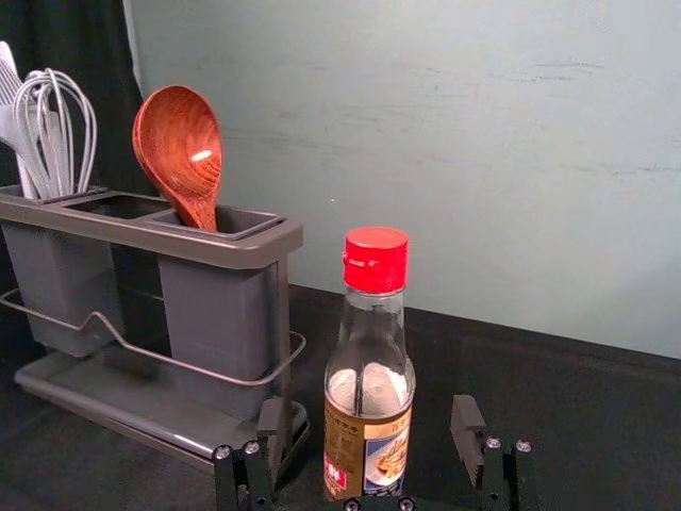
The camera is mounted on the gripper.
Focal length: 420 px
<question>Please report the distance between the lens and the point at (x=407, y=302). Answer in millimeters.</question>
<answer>855</answer>
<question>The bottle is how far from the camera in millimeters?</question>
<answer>199</answer>
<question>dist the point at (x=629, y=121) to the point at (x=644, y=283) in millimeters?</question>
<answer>262</answer>
